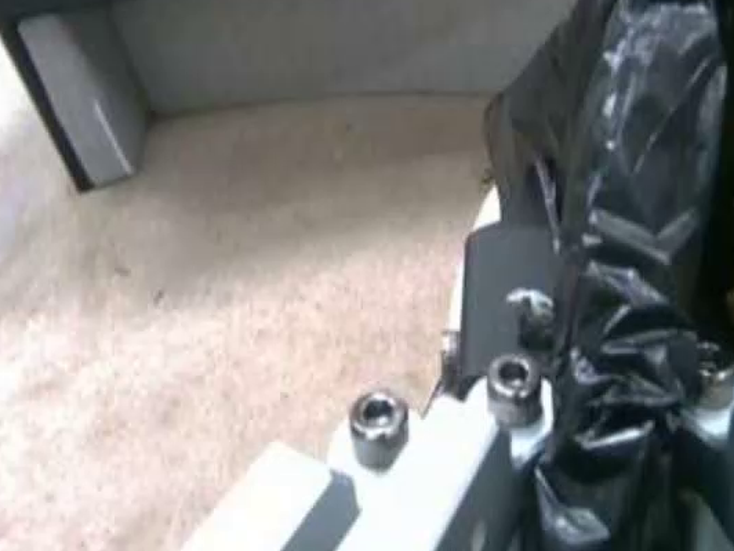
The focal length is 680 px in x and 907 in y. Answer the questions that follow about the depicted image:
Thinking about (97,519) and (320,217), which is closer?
(97,519)

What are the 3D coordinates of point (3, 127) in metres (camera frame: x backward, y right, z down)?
(-0.961, -0.478, -0.150)

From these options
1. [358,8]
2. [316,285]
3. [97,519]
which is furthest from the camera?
[358,8]

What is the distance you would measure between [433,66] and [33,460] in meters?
0.475

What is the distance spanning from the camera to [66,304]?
0.705m

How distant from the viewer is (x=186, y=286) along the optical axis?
67.2 cm

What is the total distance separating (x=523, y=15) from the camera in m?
0.671

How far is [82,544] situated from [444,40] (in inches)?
19.15

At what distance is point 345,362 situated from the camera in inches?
22.17

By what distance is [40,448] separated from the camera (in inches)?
23.50

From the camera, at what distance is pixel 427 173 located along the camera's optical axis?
2.263 feet

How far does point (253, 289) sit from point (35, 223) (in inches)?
12.34

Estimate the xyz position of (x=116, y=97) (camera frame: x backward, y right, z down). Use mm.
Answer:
(-784, -275, -150)

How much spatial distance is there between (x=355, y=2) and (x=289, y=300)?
0.886 ft

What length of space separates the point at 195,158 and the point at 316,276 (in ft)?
0.810

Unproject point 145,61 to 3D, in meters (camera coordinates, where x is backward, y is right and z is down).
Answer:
(-0.825, -0.258, -0.191)

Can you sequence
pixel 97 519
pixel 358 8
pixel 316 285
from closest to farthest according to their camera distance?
1. pixel 97 519
2. pixel 316 285
3. pixel 358 8

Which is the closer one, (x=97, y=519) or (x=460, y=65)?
(x=97, y=519)

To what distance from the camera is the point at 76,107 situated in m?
0.757

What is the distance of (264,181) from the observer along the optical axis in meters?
0.741

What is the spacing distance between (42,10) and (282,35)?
0.235 m

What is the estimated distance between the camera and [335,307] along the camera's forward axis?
23.88 inches

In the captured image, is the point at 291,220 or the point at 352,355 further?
the point at 291,220
